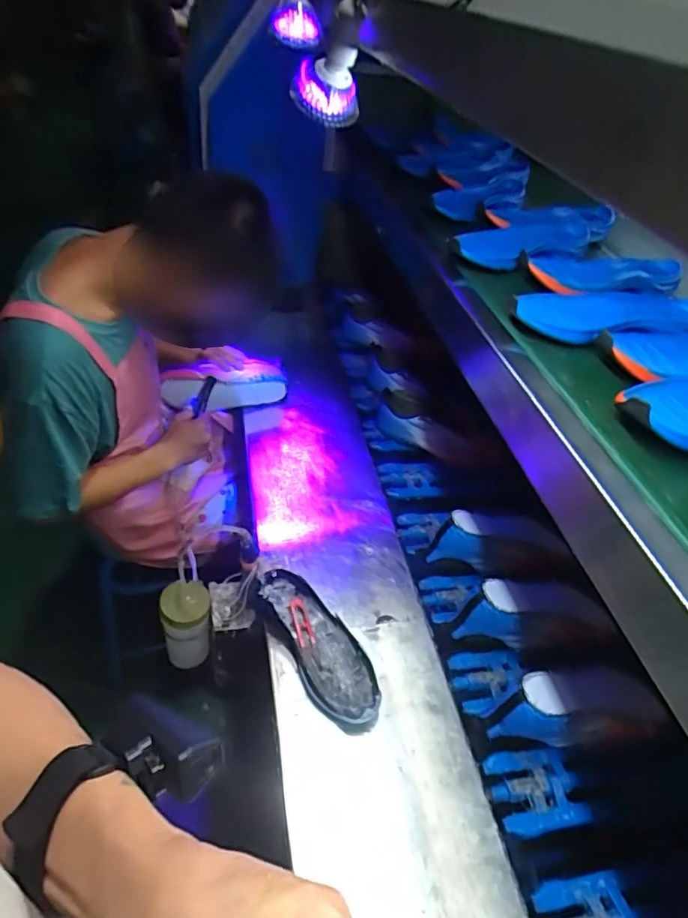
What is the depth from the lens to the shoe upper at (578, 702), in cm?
74.8
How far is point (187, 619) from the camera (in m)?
0.834
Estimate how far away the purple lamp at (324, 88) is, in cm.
69.7
